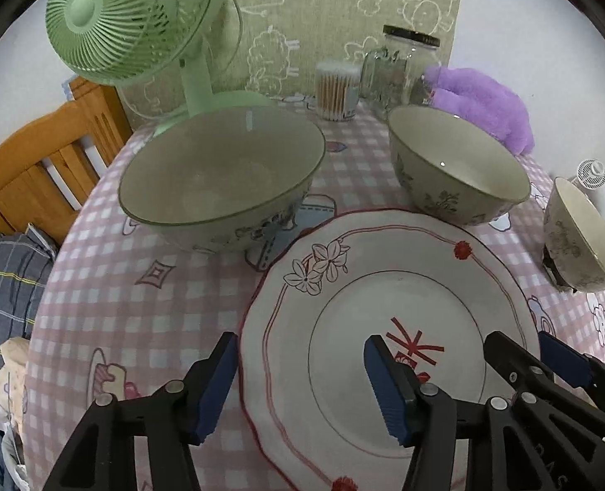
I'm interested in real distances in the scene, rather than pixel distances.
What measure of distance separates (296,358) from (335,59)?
0.404 metres

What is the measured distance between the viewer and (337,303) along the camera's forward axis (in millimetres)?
145

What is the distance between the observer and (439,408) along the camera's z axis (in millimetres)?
59

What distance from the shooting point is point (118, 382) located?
0.383ft

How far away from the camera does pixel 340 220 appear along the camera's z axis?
0.495 feet

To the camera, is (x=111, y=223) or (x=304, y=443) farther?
(x=111, y=223)

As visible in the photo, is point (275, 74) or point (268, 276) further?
point (275, 74)

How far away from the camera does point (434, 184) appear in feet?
0.465

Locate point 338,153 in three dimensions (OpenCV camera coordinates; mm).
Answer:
(38, -97, 253)

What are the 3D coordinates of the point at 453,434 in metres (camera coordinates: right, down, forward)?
(0.043, 0.051, 0.047)

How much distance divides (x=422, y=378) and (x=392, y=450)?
4.5cm

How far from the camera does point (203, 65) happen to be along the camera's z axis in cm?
23.1

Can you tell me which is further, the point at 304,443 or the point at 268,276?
the point at 268,276

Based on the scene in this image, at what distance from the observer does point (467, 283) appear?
0.142m

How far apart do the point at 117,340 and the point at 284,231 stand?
14.7 centimetres

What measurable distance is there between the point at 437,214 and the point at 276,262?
118 mm

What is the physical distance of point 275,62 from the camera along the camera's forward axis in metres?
0.319

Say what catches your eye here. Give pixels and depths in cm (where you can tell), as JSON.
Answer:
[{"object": "pink checked tablecloth", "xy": [141, 272], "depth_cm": 16.7}, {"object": "cotton swab box", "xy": [336, 89], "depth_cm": 27.0}, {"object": "green fan", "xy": [133, 27]}, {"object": "glass jar", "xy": [403, 69]}, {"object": "purple plush", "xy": [482, 102], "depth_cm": 26.7}, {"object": "wooden chair", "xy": [37, 159]}]
